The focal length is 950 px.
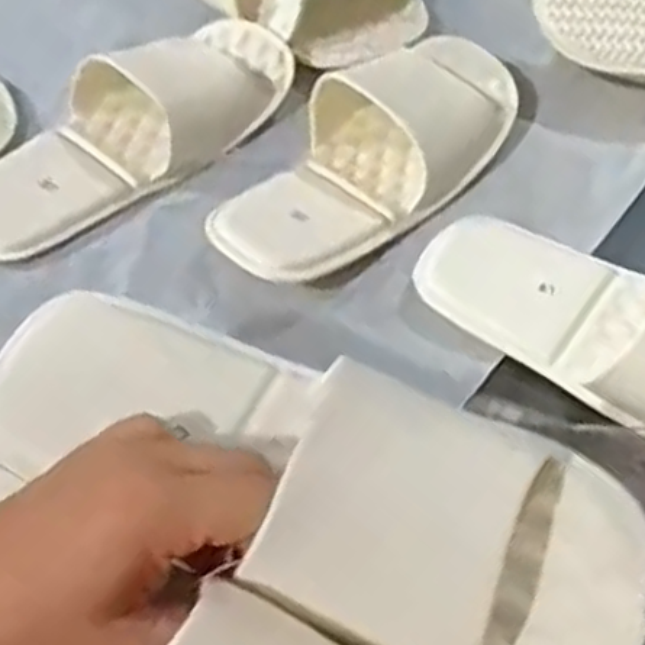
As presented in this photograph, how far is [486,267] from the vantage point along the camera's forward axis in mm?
523

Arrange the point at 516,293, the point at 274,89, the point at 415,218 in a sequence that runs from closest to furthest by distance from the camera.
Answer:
the point at 516,293 → the point at 415,218 → the point at 274,89

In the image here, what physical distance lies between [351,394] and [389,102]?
0.284m

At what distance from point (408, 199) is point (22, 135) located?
9.88 inches

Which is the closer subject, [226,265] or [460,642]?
[460,642]

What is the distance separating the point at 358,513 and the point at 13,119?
1.412ft

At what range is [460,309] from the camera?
0.512 meters

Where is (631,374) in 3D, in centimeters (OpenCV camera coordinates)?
(14.8, 2.5, 44.7)

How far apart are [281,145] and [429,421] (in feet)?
1.059

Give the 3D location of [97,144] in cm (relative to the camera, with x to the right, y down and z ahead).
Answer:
(-14.1, -11.2, 62.6)

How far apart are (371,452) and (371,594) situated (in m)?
0.047

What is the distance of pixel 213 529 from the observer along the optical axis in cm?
29.7

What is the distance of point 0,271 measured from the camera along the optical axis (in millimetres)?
567

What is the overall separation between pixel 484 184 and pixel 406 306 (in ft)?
0.345

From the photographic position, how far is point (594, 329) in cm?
49.9

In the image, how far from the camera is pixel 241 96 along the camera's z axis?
62.6 centimetres

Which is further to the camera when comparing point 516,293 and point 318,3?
point 318,3

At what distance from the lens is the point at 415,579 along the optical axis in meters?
0.308

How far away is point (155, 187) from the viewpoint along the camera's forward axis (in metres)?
0.593

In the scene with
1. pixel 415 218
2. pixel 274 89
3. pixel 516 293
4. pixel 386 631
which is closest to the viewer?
pixel 386 631

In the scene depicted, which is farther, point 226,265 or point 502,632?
point 226,265

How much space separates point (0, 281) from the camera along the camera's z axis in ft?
1.860

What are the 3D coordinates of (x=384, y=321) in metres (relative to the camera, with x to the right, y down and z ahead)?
(0.036, 0.000, 0.541)
